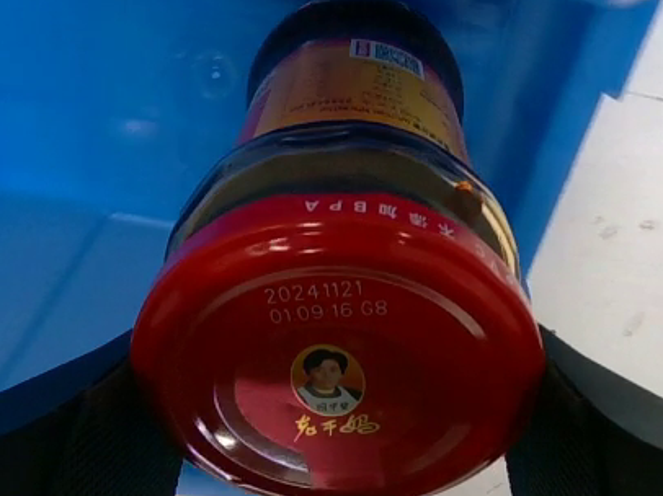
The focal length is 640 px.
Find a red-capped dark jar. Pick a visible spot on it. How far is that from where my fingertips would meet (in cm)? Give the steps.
Where the fingertips would meet: at (348, 314), depth ≈ 14.9 cm
Red-capped dark jar: at (337, 348), depth ≈ 9.0 cm
Forward = object depth - fingertip depth = 9.0 - 14.9 = -5.9 cm
Right of the fingertips ≈ 0.1 cm
Down from the fingertips ≈ -0.2 cm
Straight-line distance = √(forward² + right² + down²) = √((-5.9)² + 0.1² + (-0.2)²) = 5.9 cm
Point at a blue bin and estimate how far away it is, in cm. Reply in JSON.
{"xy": [69, 4], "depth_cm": 20.3}
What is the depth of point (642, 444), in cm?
6.9
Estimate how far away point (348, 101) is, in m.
0.118
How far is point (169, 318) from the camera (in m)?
0.087
